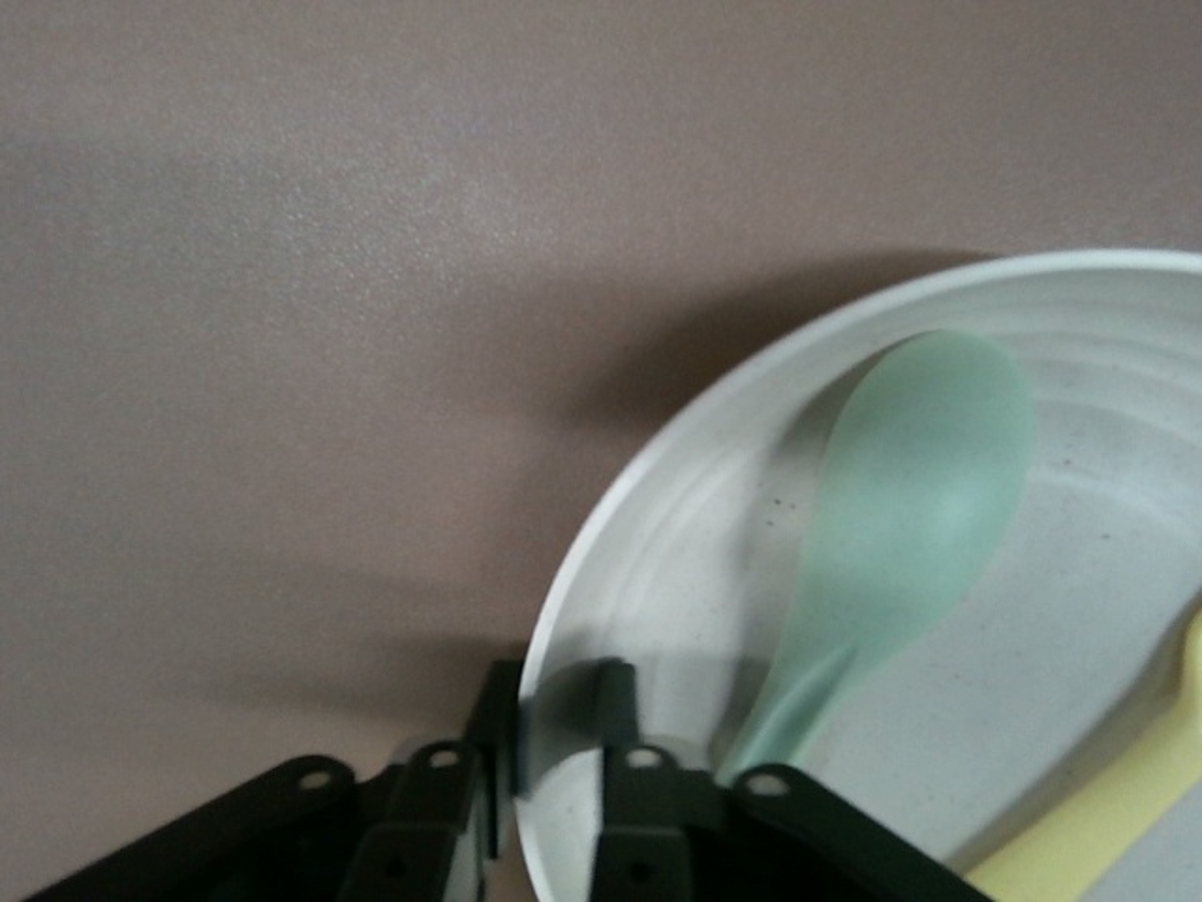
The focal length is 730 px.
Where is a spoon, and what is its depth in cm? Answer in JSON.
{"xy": [928, 450], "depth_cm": 12.9}
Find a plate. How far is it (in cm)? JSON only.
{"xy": [1041, 675], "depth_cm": 15.1}
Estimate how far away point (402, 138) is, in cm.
13.8
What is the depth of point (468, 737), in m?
0.129
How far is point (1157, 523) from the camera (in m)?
0.143
